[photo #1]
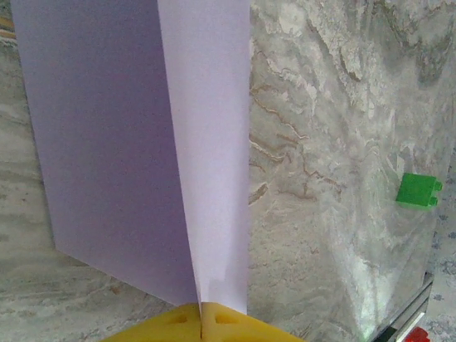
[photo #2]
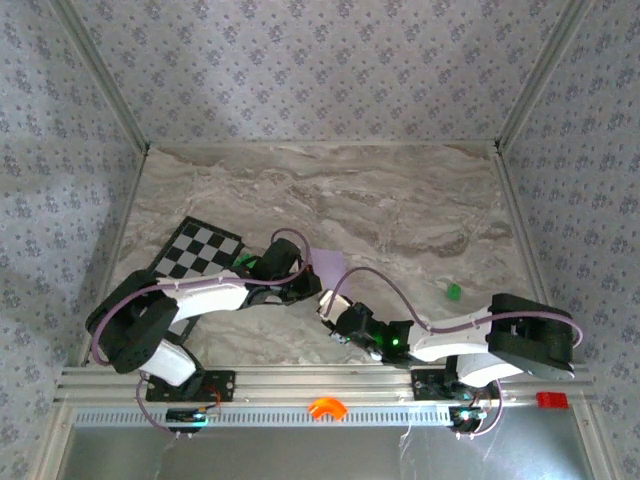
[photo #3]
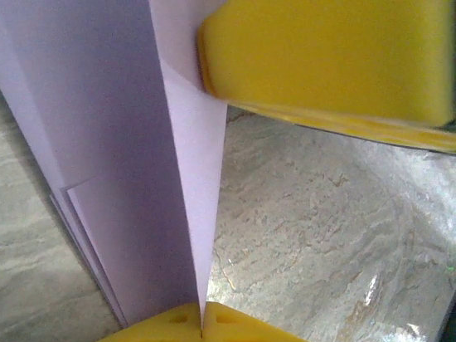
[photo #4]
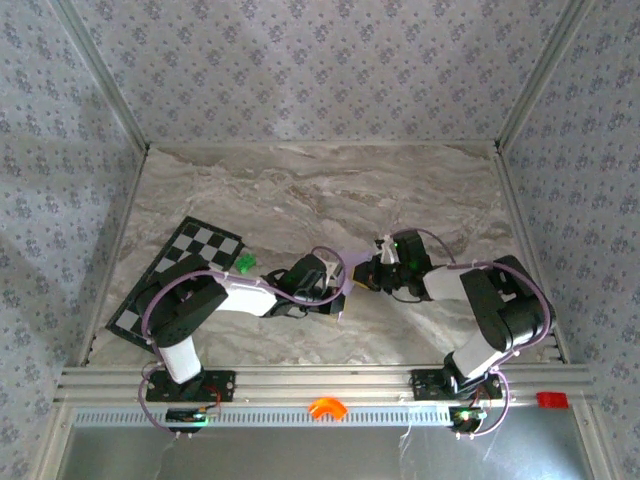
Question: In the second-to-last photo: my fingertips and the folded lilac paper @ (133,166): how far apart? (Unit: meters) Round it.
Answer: 0.05m

